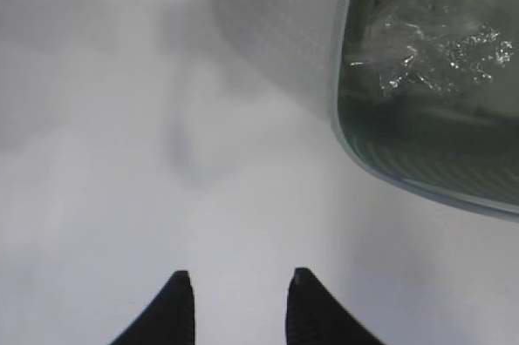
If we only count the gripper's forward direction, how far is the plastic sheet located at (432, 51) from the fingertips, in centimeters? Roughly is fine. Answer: 13 cm.
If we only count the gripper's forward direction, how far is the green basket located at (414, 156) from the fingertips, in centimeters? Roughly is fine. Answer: 14 cm.
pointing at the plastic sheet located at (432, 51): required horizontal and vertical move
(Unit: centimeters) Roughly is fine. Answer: Right 10 cm and up 5 cm.
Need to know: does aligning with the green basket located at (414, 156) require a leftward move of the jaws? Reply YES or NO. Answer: NO.
